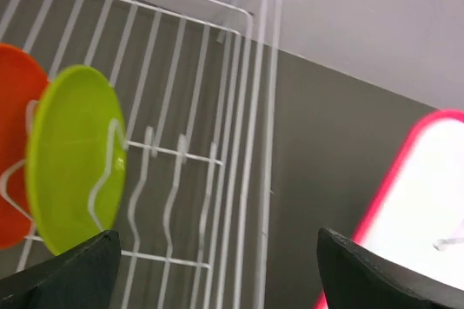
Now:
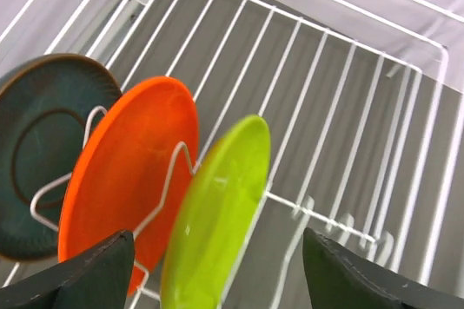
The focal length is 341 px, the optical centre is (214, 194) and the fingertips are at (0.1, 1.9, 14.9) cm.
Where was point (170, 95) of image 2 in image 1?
[8, 60]
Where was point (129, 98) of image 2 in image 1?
out of view
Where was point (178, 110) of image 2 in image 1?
[27, 73]
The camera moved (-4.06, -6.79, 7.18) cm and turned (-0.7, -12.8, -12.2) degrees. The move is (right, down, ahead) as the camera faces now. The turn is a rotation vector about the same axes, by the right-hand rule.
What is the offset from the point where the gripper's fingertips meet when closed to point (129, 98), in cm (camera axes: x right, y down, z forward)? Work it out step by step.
Same point in image 1: out of view, so can't triangulate
Depth by eye ≈ 16.0 cm
Right of the camera = (x - centre x) · depth / focal length = (129 - 214) · 16.0 / 341 = -4.0 cm
Down from the camera = (y - centre y) · depth / focal length = (98 - 194) · 16.0 / 341 = -4.5 cm
Offset = (right, down, depth) - fingertips = (-4.0, -4.5, 16.0) - (0.1, 1.9, 14.9) = (-4.1, -6.4, 1.1) cm
Between the fingers? no
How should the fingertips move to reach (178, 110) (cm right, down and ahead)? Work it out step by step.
Same point in image 1: (27, 73)
Lens distortion: small
With the camera's turn undone = (27, 73) rotated by (0.7, 12.8, 12.2) degrees = (142, 52)
Disparity in y = 52 - 110 = -58 px
Pixels from centre = 52 - 194 = -142 px
Depth = (focal length · move down - pixels from centre · move ahead) / disparity = (341 · (-6.79) - (-142) · 7.18) / (-58) = (-2315.39 - (-1019.56)) / (-58) = -1295.83 / (-58) = 22.3 cm
Right of the camera = (x - centre x) · depth / focal length = (178 - 214) · 22.3 / 341 = -2.4 cm
Down from the camera = (y - centre y) · depth / focal length = (110 - 194) · 22.3 / 341 = -5.5 cm
Offset = (right, down, depth) - fingertips = (-2.4, -5.5, 22.3) - (0.1, 1.9, 14.9) = (-2.5, -7.4, 7.4) cm
Between the fingers? no
